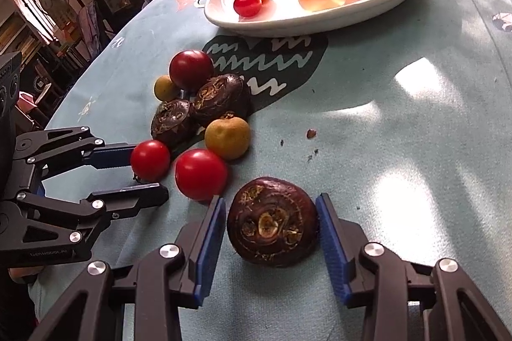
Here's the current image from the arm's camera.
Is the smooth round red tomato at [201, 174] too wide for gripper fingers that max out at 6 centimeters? no
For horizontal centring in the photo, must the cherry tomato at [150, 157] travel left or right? right
